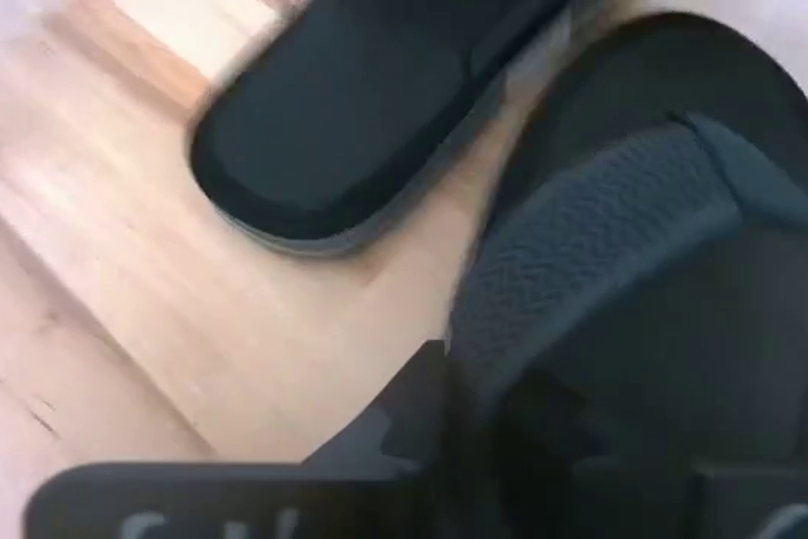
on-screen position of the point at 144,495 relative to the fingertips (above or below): below
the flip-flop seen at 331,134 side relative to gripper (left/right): left
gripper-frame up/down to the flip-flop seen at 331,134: 4 cm up
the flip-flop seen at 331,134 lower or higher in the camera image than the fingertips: higher
